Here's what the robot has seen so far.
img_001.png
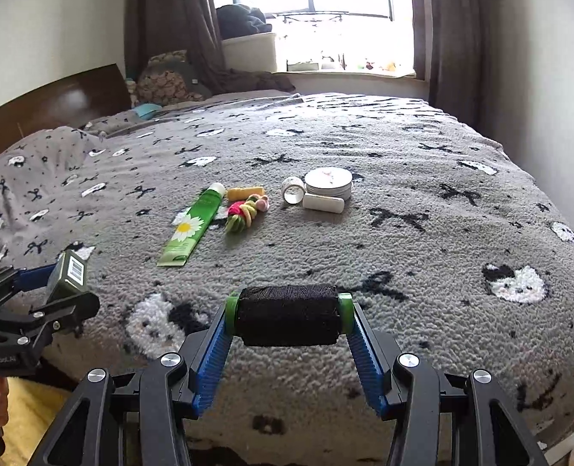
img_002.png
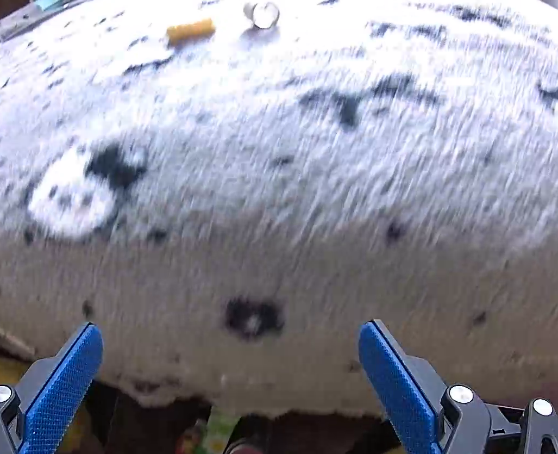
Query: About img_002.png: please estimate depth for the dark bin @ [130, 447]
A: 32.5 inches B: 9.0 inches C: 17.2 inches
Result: C
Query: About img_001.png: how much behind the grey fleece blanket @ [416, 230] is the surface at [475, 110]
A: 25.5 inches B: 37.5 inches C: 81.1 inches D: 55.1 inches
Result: B
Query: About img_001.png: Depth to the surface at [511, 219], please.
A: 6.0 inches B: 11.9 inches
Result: B
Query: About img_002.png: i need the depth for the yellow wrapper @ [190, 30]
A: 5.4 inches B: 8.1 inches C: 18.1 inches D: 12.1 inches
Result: D
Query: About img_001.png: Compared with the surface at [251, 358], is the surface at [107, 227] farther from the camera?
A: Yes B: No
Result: A
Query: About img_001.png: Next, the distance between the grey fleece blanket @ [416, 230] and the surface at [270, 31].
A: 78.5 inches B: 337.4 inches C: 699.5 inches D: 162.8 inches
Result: A
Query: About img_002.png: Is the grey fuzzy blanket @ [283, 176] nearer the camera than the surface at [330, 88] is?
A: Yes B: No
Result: A
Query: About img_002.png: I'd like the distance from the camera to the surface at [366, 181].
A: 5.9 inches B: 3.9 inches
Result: A
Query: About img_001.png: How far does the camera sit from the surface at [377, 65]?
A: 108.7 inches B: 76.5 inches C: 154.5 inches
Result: B
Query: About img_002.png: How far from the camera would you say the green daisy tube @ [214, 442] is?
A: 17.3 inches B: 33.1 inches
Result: A
